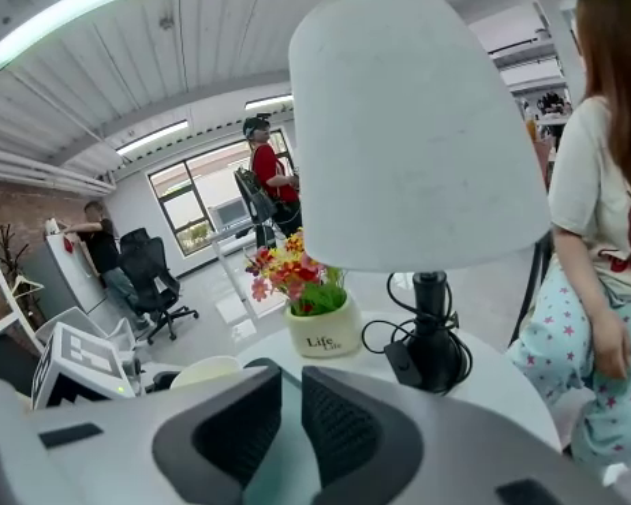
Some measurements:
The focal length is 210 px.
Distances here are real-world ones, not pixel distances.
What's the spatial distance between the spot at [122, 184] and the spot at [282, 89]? The straight-line distance between the spot at [122, 184] and the spot at [282, 89] is 3.80m.
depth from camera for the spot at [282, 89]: The camera depth at the spot at [282, 89] is 3.15m.
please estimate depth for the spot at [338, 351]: The spot at [338, 351] has a depth from the camera of 0.29m.
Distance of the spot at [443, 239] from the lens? The spot at [443, 239] appears at a camera distance of 0.09m.
